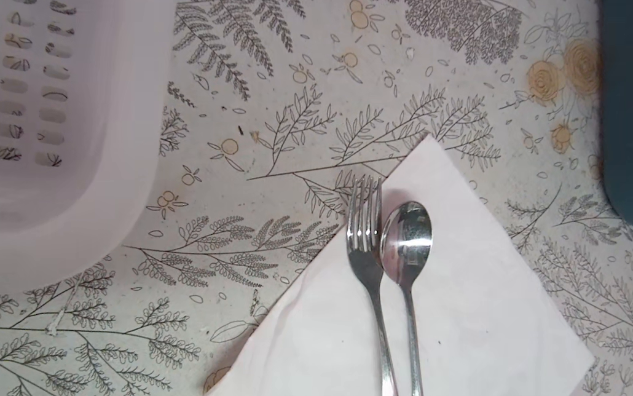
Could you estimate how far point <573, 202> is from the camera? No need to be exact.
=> roughly 30 cm
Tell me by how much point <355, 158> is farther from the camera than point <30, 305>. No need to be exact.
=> roughly 6 cm
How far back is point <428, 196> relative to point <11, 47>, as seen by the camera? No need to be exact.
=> roughly 6 cm
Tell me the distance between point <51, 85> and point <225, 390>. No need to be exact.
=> roughly 16 cm
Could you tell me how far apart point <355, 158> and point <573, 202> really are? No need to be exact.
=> roughly 17 cm
